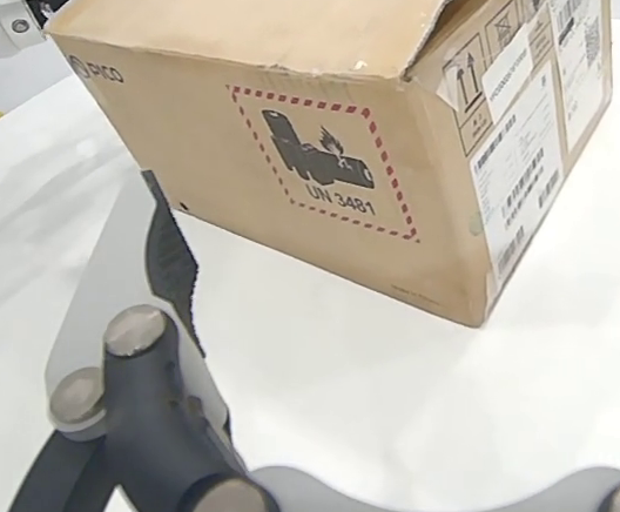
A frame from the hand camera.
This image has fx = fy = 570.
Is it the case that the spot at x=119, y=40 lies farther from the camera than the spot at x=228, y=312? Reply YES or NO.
NO
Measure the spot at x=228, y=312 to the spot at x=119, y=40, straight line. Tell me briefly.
181 millimetres
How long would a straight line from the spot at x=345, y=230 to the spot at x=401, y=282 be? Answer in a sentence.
They're about 44 millimetres apart.
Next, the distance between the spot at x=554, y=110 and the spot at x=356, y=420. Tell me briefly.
Roughly 206 millimetres in a straight line.
